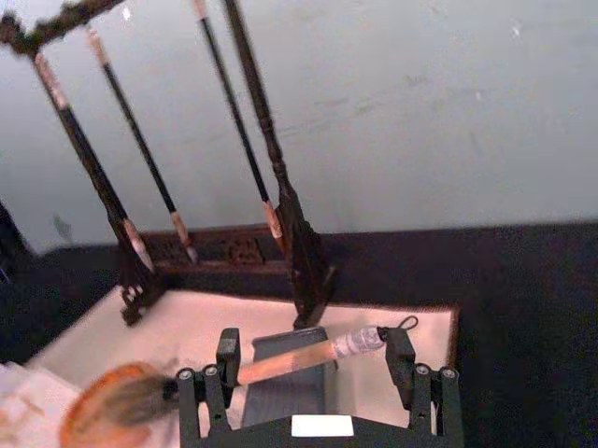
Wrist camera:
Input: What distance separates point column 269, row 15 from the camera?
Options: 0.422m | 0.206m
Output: 0.422m
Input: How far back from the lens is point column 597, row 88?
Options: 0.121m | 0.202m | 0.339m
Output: 0.339m
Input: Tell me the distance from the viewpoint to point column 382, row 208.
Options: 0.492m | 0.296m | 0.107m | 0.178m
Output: 0.492m
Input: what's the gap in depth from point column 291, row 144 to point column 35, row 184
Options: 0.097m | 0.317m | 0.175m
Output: 0.317m
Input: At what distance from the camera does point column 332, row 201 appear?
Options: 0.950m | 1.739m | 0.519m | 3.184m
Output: 0.519m
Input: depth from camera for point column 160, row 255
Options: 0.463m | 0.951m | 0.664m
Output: 0.463m
